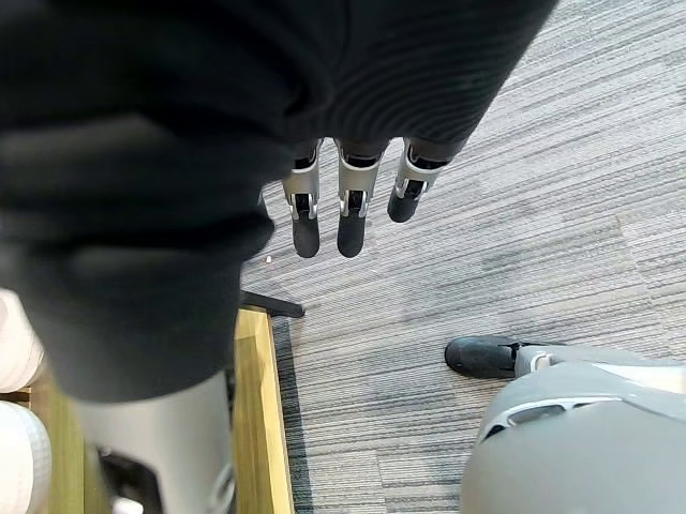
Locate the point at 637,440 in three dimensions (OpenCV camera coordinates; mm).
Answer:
(87, 50, 91)

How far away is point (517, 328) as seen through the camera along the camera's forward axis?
49.9 cm

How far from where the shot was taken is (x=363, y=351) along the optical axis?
0.59 metres

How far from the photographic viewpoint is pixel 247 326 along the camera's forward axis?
0.57 meters

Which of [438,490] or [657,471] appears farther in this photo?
[438,490]

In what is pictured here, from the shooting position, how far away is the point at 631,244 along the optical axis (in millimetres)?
458

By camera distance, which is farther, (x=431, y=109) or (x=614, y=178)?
(x=614, y=178)

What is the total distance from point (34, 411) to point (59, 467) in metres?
0.04

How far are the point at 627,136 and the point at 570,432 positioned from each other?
0.59 meters

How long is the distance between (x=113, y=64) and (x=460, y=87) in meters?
0.06

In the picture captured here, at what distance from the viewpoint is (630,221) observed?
46.4cm

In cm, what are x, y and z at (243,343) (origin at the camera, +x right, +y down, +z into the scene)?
(-16.0, 13.2, 57.2)

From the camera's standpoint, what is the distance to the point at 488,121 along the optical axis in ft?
1.88

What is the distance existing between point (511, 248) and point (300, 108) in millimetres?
547

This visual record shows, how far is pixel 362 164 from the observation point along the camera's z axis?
0.12 meters

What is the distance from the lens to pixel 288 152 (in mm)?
60

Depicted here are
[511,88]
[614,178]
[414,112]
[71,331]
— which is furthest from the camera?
[511,88]

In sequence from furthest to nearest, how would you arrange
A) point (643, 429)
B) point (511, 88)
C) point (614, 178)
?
point (511, 88), point (614, 178), point (643, 429)

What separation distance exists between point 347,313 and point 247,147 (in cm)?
57.7

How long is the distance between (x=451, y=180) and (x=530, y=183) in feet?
0.40

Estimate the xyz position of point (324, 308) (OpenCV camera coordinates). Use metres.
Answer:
(-0.019, 0.079, 0.635)

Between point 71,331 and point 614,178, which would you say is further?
point 614,178

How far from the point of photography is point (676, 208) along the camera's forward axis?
444mm
